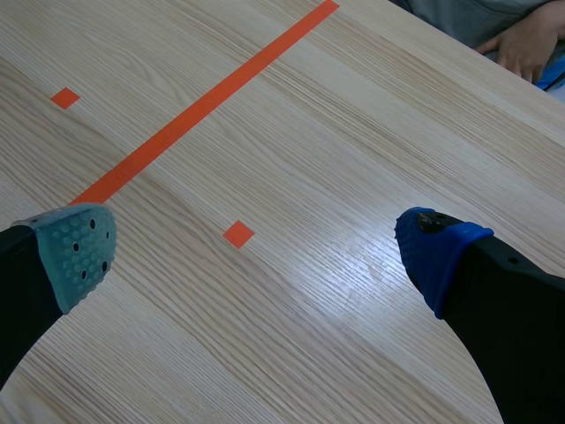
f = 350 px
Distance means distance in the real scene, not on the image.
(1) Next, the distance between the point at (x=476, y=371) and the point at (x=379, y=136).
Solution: Around 9.3 in.
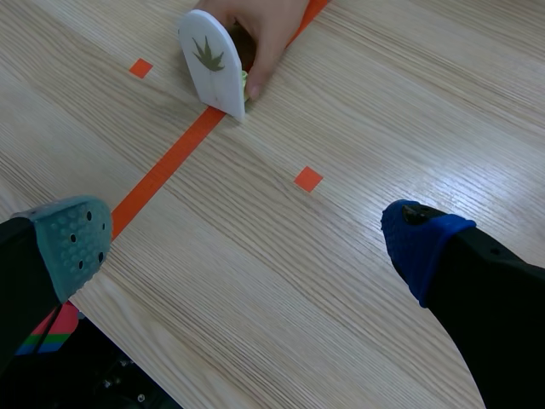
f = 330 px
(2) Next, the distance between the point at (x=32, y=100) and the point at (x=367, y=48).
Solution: Around 14.1 in.
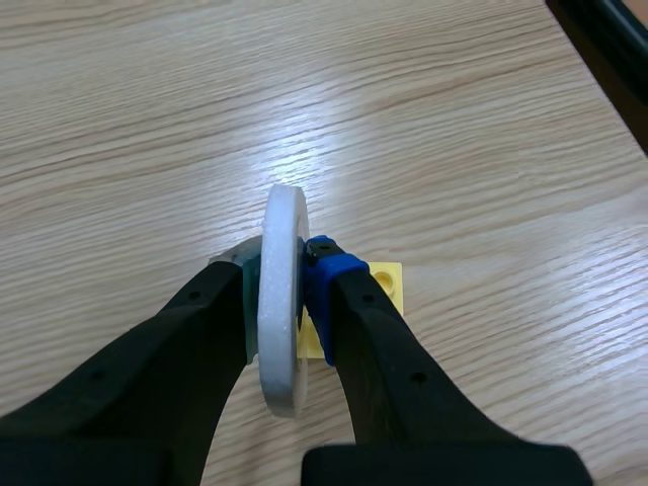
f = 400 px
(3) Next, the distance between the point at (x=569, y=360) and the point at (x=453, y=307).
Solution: Around 2.1 in.
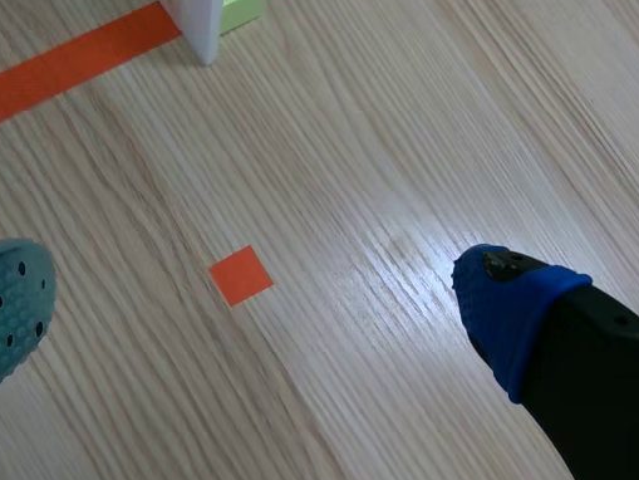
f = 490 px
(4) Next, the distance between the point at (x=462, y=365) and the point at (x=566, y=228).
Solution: Around 3.4 in.
